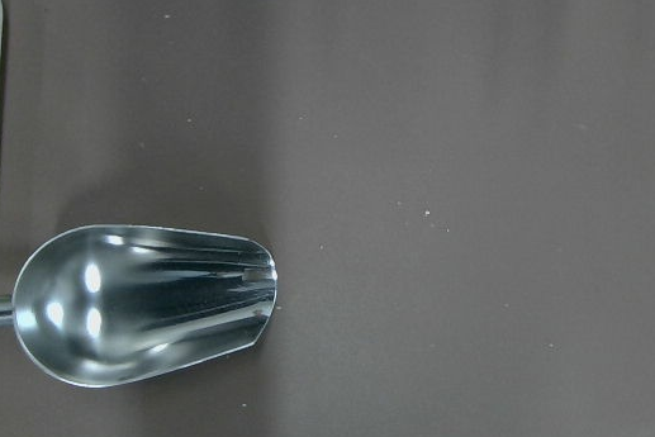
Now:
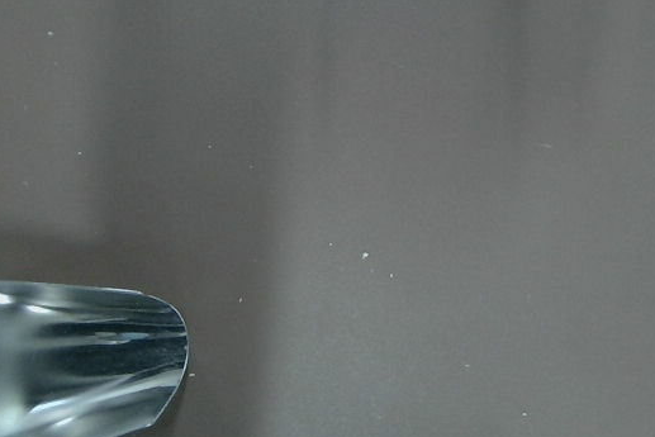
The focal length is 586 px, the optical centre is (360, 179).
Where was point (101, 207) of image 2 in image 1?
[206, 166]
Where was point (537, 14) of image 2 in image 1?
[580, 17]
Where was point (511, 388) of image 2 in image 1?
[540, 324]
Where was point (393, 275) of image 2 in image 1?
[449, 230]
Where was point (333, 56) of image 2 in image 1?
[408, 45]
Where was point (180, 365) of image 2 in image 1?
[270, 299]
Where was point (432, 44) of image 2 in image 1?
[491, 39]
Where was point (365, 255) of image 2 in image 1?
[427, 213]
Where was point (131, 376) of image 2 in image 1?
[229, 307]
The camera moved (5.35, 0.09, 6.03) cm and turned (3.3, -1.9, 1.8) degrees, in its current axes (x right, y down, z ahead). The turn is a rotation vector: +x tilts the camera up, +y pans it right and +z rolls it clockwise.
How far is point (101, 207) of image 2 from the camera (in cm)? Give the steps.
Match in image 1: (206, 166)
Lens distortion: small
With the camera's turn undone = (206, 166) rotated by (-3.3, 1.9, -1.8) degrees = (227, 204)
Parallax in x = 227 - 101 = 126 px
Pixels from centre = 227 - 360 = -133 px
Depth = (focal length * move right - pixels from centre * move ahead) / parallax = (586 * 5.35 - (-133) * 6.03) / 126 = (3135.1 - (-801.99)) / 126 = 3937.09 / 126 = 31.2 cm
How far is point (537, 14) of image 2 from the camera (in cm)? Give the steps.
Match in image 1: (580, 17)
Lens distortion: small
With the camera's turn undone = (580, 17) rotated by (-3.3, 1.9, -1.8) degrees = (594, 44)
Parallax in x = 594 - 537 = 57 px
Pixels from centre = 594 - 360 = 234 px
Depth = (focal length * move right - pixels from centre * move ahead) / parallax = (586 * 5.35 - 234 * 6.03) / 57 = (3135.1 - 1411.02) / 57 = 1724.08 / 57 = 30.2 cm
